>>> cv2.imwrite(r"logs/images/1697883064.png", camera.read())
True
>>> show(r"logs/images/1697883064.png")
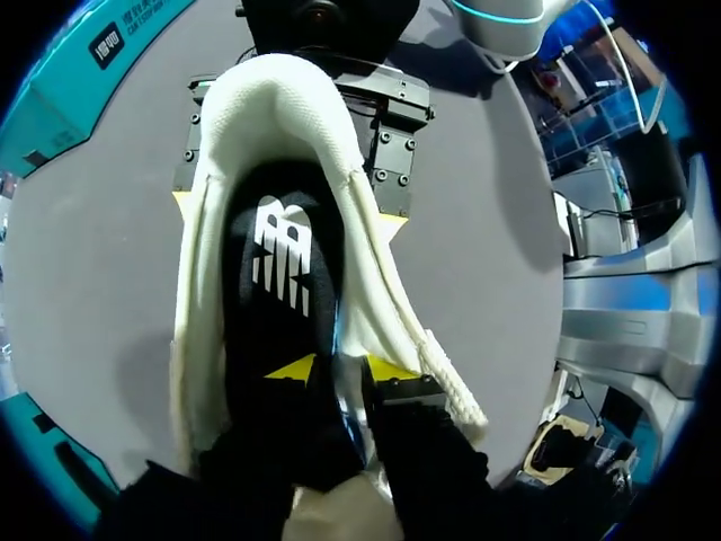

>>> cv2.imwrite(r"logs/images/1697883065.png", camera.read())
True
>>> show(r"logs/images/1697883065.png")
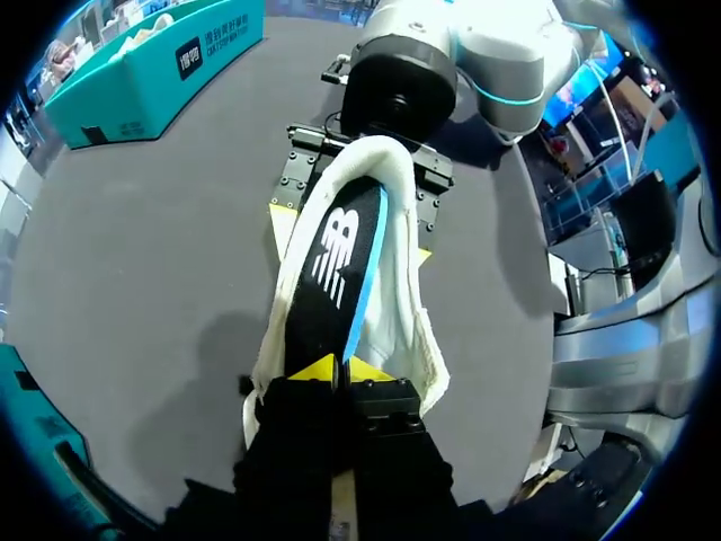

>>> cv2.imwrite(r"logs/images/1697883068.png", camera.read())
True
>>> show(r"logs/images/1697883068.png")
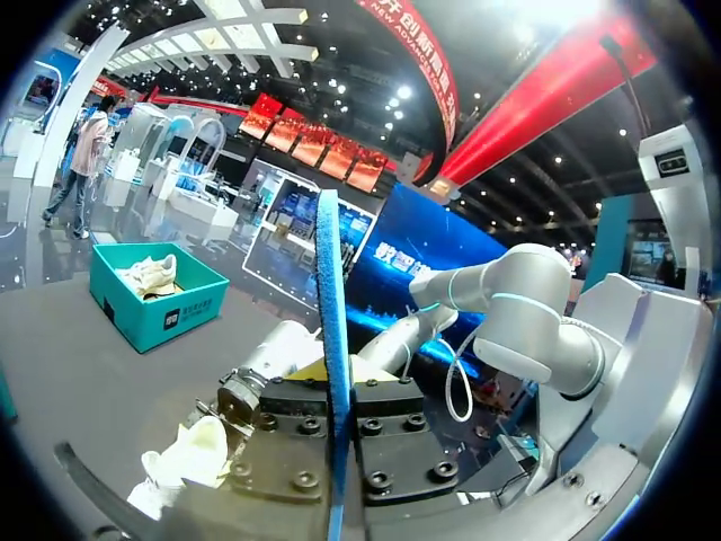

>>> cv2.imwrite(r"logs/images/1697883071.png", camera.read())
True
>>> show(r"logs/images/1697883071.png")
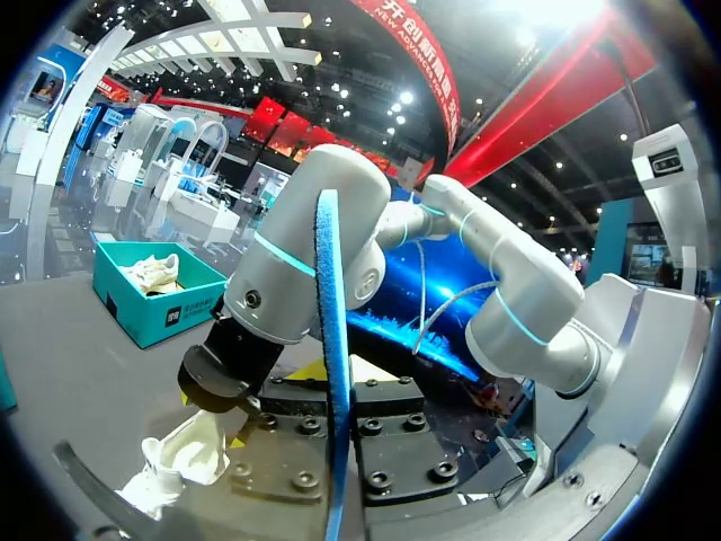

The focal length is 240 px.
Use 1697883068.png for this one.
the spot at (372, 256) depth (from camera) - 88.3 inches
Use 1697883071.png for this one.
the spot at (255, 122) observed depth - 226.8 inches
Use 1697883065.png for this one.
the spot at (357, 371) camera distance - 3.9 inches
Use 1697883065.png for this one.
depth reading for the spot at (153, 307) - 6.2 inches
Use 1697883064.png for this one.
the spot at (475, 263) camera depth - 7.6 inches
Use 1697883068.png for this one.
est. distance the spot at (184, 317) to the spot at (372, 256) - 73.4 inches
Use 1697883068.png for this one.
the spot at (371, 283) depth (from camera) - 89.7 inches
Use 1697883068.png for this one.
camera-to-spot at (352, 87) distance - 180.5 inches
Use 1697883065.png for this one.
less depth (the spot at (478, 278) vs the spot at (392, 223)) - The spot at (392, 223)
